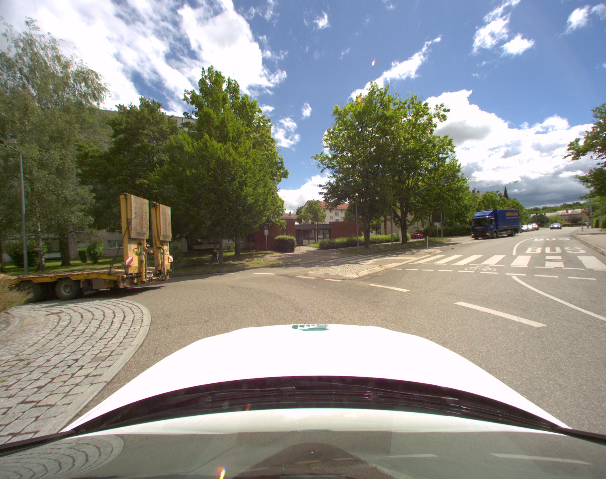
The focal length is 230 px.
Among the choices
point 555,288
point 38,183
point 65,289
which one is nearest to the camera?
point 555,288

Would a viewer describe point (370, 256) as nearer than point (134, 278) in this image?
No

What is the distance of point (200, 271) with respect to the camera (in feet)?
47.3

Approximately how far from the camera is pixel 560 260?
9658 millimetres

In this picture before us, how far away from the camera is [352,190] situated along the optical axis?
20.7 metres

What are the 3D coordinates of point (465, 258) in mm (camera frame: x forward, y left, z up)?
(12523, -8724, -1083)

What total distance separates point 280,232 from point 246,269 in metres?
15.6

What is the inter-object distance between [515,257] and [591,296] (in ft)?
25.4

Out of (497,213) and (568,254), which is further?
(497,213)

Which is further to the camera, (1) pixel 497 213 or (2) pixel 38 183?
(1) pixel 497 213

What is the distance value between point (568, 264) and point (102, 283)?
55.3 ft

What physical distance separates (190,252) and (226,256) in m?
11.0

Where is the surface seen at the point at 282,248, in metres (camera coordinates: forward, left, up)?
(26.02, 2.84, -1.18)

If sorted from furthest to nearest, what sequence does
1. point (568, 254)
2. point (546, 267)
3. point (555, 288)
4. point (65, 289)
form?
point (568, 254)
point (546, 267)
point (65, 289)
point (555, 288)

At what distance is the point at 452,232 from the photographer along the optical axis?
4480 cm

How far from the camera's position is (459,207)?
162 feet

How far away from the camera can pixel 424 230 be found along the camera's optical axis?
48320mm

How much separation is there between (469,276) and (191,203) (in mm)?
13963

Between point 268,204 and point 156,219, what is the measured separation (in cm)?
747

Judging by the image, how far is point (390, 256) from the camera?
623 inches

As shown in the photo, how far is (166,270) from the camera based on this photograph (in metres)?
9.37

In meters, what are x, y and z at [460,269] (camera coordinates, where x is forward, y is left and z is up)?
(9.09, -6.14, -1.24)

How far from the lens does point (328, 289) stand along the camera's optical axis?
7.09m
